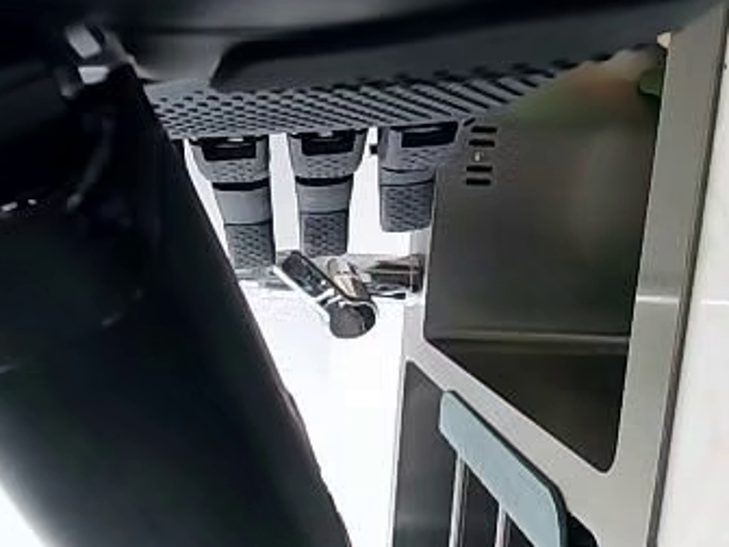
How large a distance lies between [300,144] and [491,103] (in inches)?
3.31

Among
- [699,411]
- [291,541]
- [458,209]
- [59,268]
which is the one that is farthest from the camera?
[458,209]

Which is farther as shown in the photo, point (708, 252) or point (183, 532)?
point (708, 252)

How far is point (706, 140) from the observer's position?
23.6 centimetres

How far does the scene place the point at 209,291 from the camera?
0.202 ft

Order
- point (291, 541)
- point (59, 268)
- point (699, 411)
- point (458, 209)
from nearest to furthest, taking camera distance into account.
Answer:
1. point (59, 268)
2. point (291, 541)
3. point (699, 411)
4. point (458, 209)

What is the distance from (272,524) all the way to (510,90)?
0.190 ft

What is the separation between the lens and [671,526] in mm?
239

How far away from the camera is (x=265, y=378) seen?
0.068 m

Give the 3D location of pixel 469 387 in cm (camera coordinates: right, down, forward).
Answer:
(6.6, 7.4, 43.7)

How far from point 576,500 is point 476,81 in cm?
26.1

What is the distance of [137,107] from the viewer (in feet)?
0.194

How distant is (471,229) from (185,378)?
47.0 centimetres

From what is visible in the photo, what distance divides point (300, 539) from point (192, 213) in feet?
0.132

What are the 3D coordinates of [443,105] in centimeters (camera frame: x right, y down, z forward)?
(1.0, -2.2, 9.1)

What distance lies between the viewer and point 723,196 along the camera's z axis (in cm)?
22.7

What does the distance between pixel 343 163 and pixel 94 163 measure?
121 mm

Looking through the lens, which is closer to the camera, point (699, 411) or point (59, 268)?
point (59, 268)

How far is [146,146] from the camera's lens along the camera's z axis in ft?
0.190

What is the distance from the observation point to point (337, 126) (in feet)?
0.345

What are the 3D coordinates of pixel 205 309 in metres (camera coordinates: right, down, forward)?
(-0.015, 0.003, 0.061)

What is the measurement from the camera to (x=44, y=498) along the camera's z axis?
0.060m

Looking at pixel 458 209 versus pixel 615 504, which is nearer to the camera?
pixel 615 504
